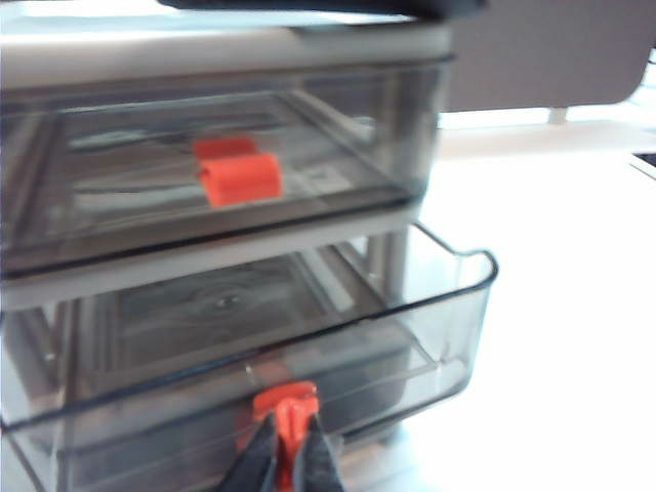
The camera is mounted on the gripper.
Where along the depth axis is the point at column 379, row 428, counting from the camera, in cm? 19.4 cm
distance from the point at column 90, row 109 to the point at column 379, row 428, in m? 0.156 m
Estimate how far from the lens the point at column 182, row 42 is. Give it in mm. 110 mm
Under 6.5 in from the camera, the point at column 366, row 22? yes
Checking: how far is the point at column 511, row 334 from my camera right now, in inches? 9.7 in
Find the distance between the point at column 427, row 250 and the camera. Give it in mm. 326 mm
